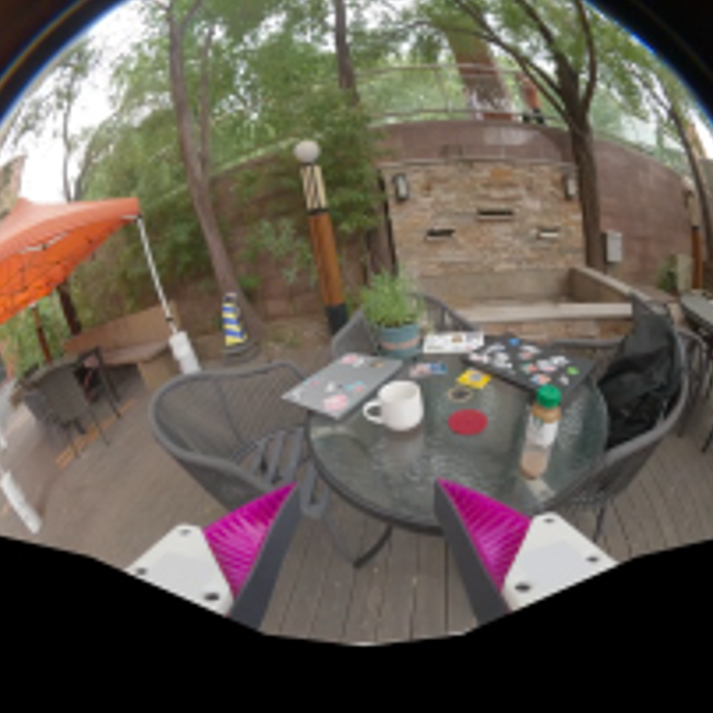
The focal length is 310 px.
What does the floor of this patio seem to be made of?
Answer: It seems to be made of wooden planks or a wood-like decking.
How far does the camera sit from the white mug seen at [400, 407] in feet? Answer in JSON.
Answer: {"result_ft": 2.1}
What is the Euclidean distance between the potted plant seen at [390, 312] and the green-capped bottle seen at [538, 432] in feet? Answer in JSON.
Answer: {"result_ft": 2.0}
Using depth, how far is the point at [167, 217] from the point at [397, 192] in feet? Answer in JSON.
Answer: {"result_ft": 9.3}
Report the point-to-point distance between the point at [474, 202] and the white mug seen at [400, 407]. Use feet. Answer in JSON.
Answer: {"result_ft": 11.1}
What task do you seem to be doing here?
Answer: The gripper is open and facing the items on the table, perhaps about to pick something up, but the exact task isn't clear.
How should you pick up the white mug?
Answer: Grip it gently by the handle or sides and keep it upright in case there is liquid inside.
